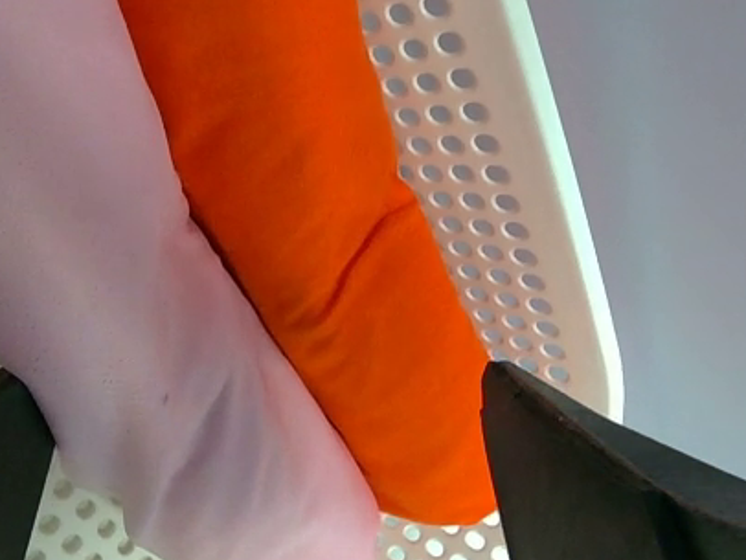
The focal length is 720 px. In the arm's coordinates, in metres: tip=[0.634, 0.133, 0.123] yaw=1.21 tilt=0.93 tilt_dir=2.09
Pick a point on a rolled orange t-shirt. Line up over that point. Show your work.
Rolled orange t-shirt: pixel (285, 155)
Where the gripper would land: (210, 347)
Error right in the picture ≈ 0.031 m
Error up in the picture ≈ 0.043 m
Picture right, in the arm's axes = (cos(yaw), sin(yaw)) = (cos(1.21), sin(1.21)) = (0.353, 0.936)
Picture up, in the arm's axes = (-sin(yaw), cos(yaw)) = (-0.936, 0.353)
Move = error right * picture right + error up * picture up = 0.031 * (0.353, 0.936) + 0.043 * (-0.936, 0.353) = (-0.029, 0.044) m
Target = tip + move = (0.634, 0.133) + (-0.029, 0.044) = (0.605, 0.177) m
Distance to move = sqrt((-0.029)^2 + 0.044^2) = 0.053 m
Lined up before the move (within 0.02 m)? 0.053 >= 0.02, so no
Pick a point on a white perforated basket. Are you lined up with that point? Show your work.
White perforated basket: pixel (487, 81)
Where the gripper would land: (210, 347)
Error right in the picture ≈ 0.079 m
Error up in the picture ≈ 0.063 m
Picture right, in the arm's axes = (cos(yaw), sin(yaw)) = (cos(1.21), sin(1.21)) = (0.353, 0.936)
Picture up, in the arm's axes = (-sin(yaw), cos(yaw)) = (-0.936, 0.353)
Move = error right * picture right + error up * picture up = 0.079 * (0.353, 0.936) + 0.063 * (-0.936, 0.353) = (-0.031, 0.096) m
Target = tip + move = (0.634, 0.133) + (-0.031, 0.096) = (0.603, 0.229) m
Distance to move = sqrt((-0.031)^2 + 0.096^2) = 0.101 m
Lined up (within 0.02 m)? 0.101 >= 0.02, so no
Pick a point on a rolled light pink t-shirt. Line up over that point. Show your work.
Rolled light pink t-shirt: pixel (28, 246)
Where the gripper would land: (210, 347)
Error right in the picture ≈ -0.043 m
Error up in the picture ≈ 0.029 m
Picture right, in the arm's axes = (cos(yaw), sin(yaw)) = (cos(1.21), sin(1.21)) = (0.353, 0.936)
Picture up, in the arm's axes = (-sin(yaw), cos(yaw)) = (-0.936, 0.353)
Move = error right * picture right + error up * picture up = -0.043 * (0.353, 0.936) + 0.029 * (-0.936, 0.353) = (-0.042, -0.030) m
Target = tip + move = (0.634, 0.133) + (-0.042, -0.030) = (0.592, 0.103) m
Distance to move = sqrt((-0.042)^2 + (-0.030)^2) = 0.052 m
Lined up before the move (within 0.02 m)? 0.052 >= 0.02, so no
